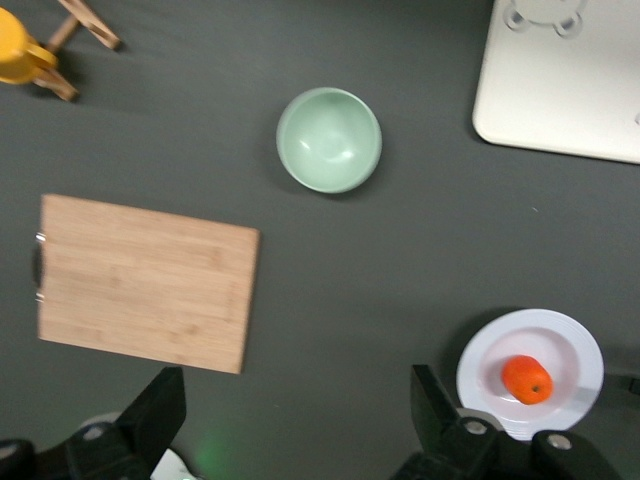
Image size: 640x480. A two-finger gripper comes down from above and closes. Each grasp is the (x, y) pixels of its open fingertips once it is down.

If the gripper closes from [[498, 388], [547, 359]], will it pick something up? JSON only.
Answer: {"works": true}

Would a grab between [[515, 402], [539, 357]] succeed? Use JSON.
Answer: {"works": true}

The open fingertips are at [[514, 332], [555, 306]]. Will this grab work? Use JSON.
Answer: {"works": false, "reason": "finger_hits_object"}

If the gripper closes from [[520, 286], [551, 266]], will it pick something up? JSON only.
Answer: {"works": false, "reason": "misses"}

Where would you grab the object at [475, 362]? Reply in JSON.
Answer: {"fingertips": [[552, 342], [581, 316]]}

